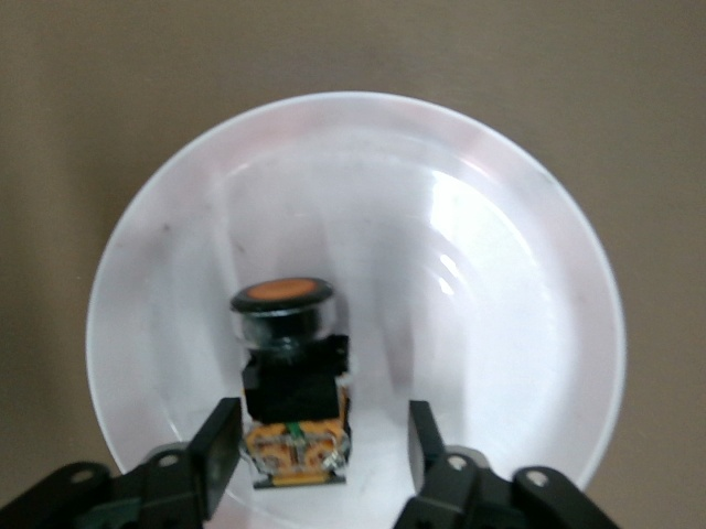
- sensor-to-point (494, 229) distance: 5.8 inches
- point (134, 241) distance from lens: 5.8 inches
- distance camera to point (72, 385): 6.7 inches
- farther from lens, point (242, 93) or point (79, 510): point (242, 93)
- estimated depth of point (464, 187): 5.7 inches
